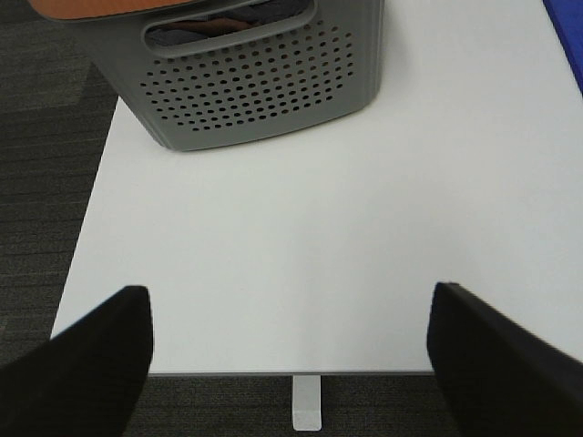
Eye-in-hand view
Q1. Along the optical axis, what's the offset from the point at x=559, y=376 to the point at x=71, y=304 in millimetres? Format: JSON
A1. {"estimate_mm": 306}

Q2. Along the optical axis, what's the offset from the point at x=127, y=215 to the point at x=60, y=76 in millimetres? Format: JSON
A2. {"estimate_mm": 1190}

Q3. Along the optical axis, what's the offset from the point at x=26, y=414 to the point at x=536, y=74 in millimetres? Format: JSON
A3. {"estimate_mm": 355}

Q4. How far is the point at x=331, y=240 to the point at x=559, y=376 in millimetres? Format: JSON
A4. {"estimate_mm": 295}

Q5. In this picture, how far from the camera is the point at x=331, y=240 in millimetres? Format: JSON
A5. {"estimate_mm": 370}

